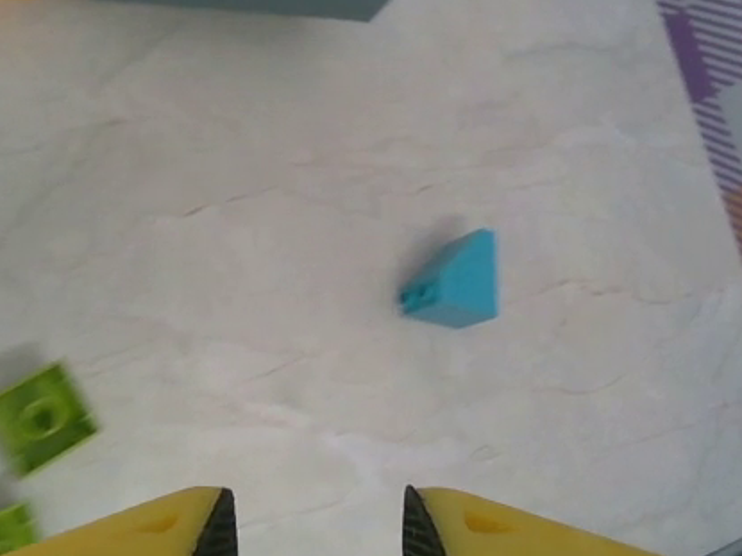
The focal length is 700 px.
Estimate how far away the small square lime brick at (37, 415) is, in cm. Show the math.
Actual size ≈ 3.0 cm
Endpoints: (19, 382), (60, 454)
Size in pixels = √((60 - 19)² + (454 - 382)²) = 83 px
Depth = focal length × actual size / size in pixels = 700 × 3.0 / 83 = 25.3 cm
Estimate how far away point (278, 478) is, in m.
0.312
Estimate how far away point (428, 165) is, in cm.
40.9
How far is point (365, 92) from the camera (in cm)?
40.2
